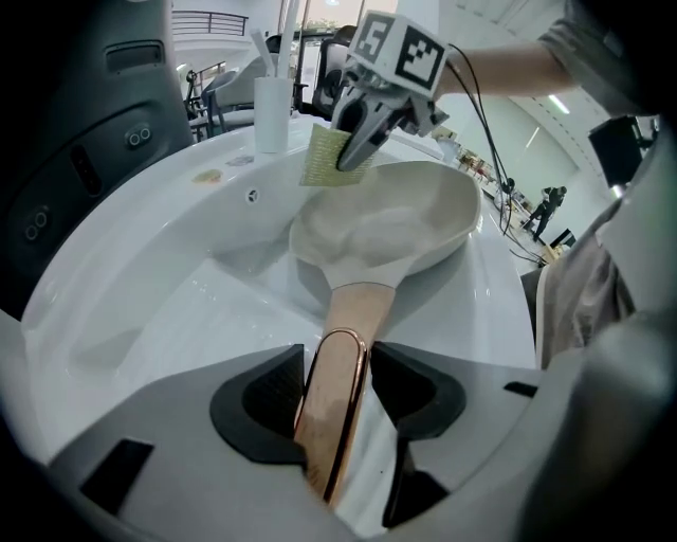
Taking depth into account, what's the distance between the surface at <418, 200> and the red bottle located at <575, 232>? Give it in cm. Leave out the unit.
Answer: Red bottle not found.
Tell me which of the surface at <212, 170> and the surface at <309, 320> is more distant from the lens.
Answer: surface at <212, 170>
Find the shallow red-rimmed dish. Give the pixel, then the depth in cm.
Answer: Shallow red-rimmed dish not found.
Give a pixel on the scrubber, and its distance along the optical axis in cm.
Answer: <323, 160>, 18.5 cm
